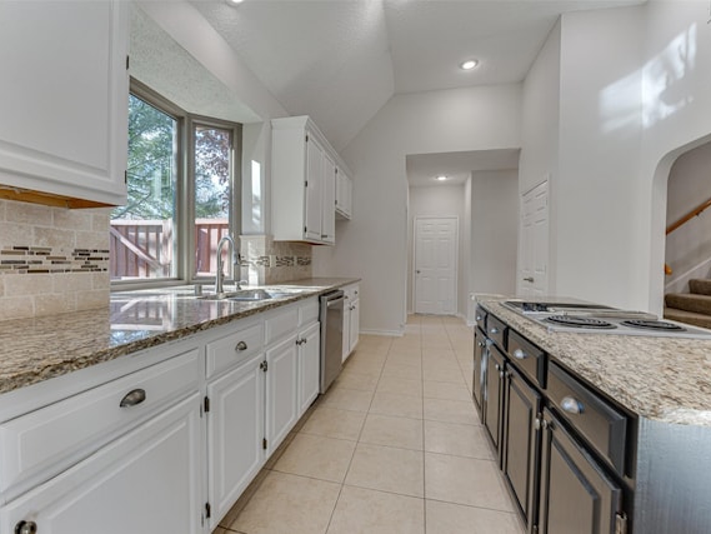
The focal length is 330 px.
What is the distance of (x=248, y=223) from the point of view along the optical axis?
115 inches

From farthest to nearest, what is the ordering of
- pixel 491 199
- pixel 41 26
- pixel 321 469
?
pixel 491 199, pixel 321 469, pixel 41 26

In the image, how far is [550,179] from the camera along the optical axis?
3.57m

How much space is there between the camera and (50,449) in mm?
657

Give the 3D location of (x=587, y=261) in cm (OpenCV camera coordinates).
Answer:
(224, -5, 338)

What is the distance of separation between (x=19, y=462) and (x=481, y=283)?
6071mm

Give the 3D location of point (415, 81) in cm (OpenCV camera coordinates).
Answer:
(77, -243, 446)

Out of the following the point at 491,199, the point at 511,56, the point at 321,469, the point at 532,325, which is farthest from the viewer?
the point at 491,199

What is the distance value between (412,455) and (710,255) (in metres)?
4.67

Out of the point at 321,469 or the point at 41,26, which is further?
the point at 321,469

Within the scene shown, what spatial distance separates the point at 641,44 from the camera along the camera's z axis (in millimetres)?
3330

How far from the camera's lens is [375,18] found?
3128 mm

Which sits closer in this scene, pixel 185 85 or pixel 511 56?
pixel 185 85

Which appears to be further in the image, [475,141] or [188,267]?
[475,141]

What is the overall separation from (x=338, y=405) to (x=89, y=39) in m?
2.49

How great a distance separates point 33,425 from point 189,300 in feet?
3.65

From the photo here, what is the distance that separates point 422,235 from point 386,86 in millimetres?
3288

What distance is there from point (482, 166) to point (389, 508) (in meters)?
5.03

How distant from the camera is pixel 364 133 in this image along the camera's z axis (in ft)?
16.1

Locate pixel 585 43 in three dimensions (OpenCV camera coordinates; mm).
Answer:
(2213, -2167, 3378)

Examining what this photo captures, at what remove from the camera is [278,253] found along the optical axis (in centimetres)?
317

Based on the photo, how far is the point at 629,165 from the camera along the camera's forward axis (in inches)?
131

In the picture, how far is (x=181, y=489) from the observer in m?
1.05
